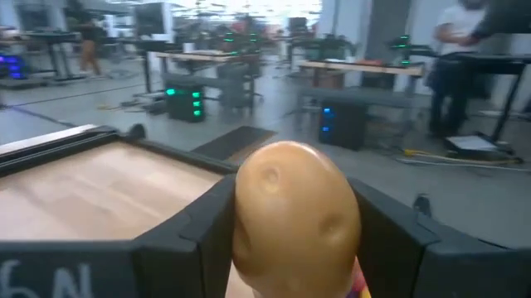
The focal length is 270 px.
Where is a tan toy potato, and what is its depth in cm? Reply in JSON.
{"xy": [297, 231], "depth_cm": 7.7}
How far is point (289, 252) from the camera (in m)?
0.078
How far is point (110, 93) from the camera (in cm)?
432.9
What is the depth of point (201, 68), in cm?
368.2
